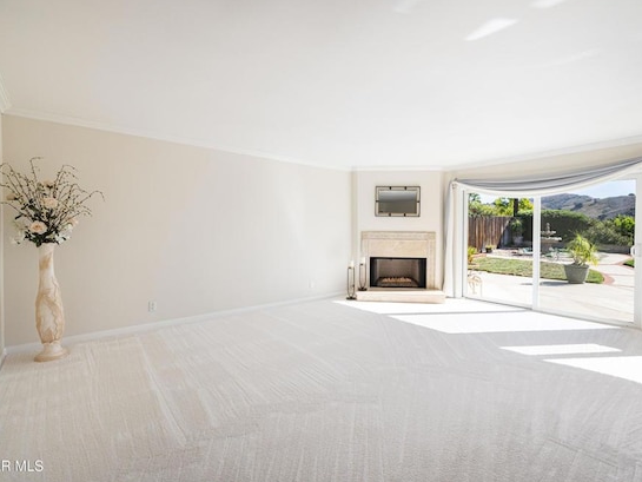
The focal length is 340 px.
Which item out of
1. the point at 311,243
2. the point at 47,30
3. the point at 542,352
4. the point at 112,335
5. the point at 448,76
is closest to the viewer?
the point at 47,30

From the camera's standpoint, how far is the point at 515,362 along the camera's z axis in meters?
3.18

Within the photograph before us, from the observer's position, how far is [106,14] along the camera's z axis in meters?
1.94

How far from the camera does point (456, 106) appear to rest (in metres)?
3.19

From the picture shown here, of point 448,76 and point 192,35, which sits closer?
point 192,35

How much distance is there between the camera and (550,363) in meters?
3.13

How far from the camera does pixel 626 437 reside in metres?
2.01

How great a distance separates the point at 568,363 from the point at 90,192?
519 centimetres

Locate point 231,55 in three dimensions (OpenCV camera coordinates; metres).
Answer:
(-0.61, -1.26, 2.36)

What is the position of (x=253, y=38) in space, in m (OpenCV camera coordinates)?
(-0.41, -1.25, 2.12)

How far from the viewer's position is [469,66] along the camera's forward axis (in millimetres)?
2397

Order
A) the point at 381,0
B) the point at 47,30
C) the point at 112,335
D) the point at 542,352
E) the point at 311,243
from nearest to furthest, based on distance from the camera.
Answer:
1. the point at 381,0
2. the point at 47,30
3. the point at 542,352
4. the point at 112,335
5. the point at 311,243

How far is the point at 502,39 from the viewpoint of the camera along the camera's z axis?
6.70 ft

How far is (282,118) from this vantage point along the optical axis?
11.9 ft

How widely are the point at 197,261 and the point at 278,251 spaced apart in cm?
131

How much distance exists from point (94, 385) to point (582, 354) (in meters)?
4.49

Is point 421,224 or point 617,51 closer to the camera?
point 617,51

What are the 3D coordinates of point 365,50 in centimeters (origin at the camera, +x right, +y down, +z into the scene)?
(30, -125, 222)

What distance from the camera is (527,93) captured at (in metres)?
2.85

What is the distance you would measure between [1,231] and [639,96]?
5929 millimetres

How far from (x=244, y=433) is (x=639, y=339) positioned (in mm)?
4455

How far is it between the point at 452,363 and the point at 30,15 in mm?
3933

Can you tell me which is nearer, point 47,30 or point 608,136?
point 47,30
